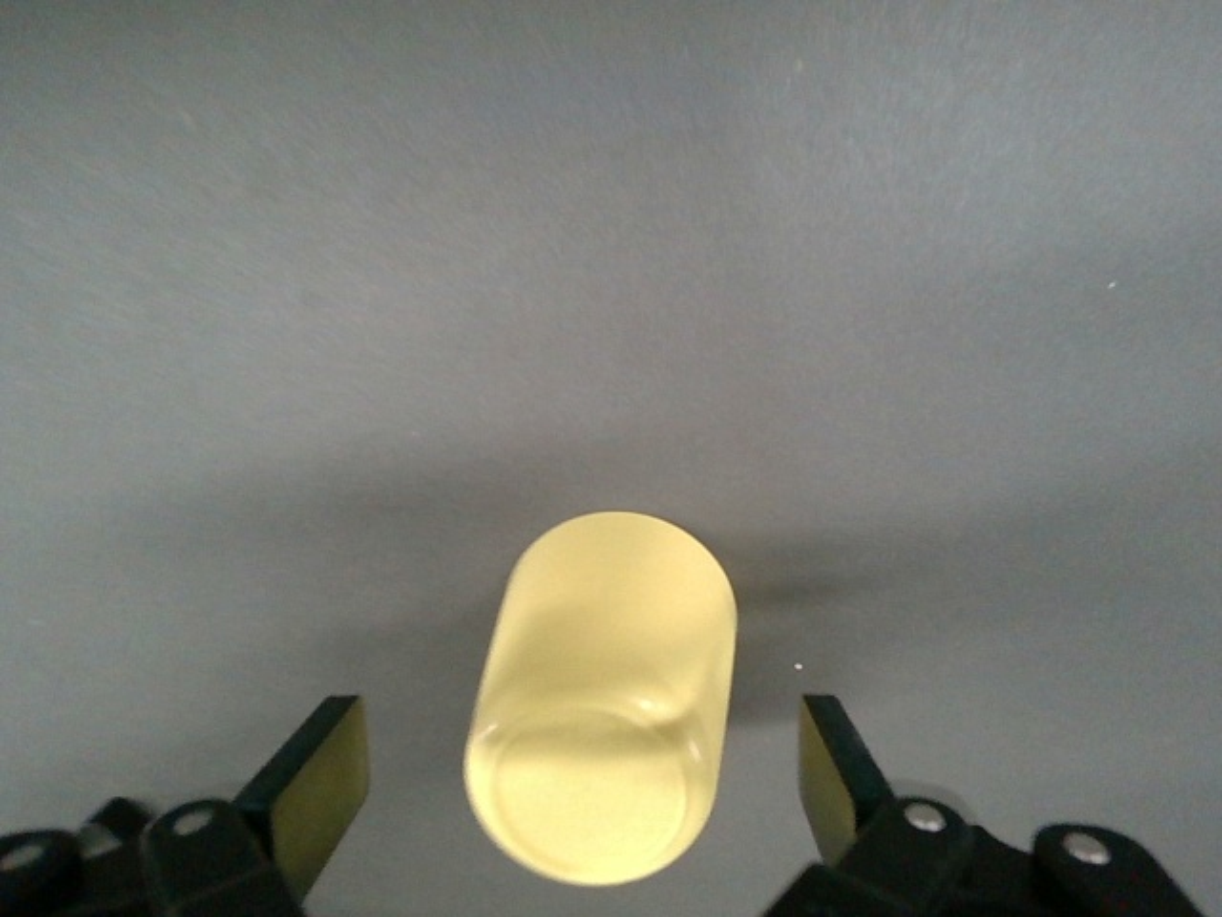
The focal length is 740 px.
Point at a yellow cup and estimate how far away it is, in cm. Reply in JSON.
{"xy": [592, 765], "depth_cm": 16.2}
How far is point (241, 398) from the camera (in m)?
0.234
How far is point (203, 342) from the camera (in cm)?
23.0
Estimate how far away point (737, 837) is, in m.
0.266
